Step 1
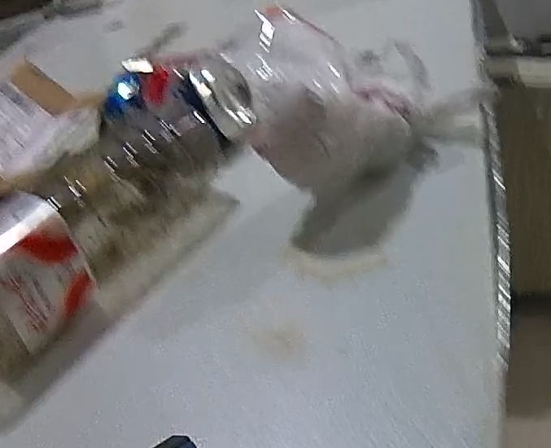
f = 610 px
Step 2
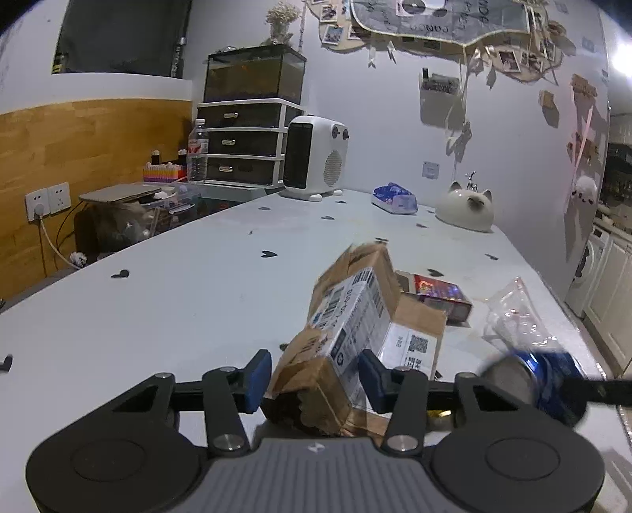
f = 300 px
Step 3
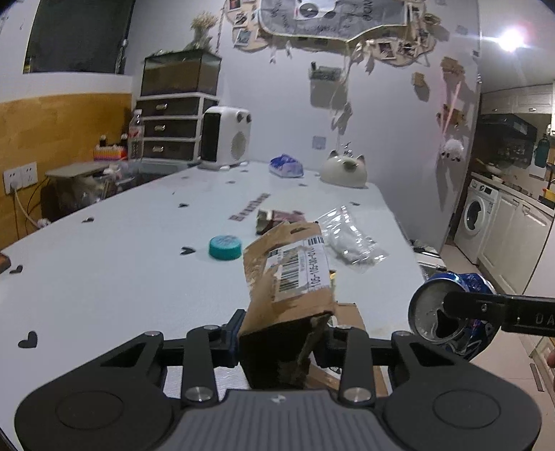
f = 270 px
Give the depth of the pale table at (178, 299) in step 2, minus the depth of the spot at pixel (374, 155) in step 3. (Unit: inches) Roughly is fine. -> -30
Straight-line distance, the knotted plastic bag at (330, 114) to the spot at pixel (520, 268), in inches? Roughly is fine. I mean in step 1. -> 38
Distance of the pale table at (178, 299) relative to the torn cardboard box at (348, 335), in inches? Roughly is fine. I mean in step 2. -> 9
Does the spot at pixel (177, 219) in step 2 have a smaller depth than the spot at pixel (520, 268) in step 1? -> Yes
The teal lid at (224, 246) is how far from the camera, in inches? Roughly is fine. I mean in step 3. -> 14
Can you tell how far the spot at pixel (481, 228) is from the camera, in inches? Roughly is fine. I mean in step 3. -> 85
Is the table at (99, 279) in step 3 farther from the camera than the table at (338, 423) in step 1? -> Yes
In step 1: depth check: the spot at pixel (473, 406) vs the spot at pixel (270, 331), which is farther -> spot at pixel (270, 331)
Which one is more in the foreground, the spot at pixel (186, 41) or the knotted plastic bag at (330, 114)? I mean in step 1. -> knotted plastic bag at (330, 114)
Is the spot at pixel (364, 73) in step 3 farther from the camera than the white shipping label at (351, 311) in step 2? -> Yes
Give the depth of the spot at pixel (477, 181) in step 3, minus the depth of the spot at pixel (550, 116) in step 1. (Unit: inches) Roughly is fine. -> 56
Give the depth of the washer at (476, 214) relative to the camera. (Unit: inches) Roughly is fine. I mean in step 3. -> 90
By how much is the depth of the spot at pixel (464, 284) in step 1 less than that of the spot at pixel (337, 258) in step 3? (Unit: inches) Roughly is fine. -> 6
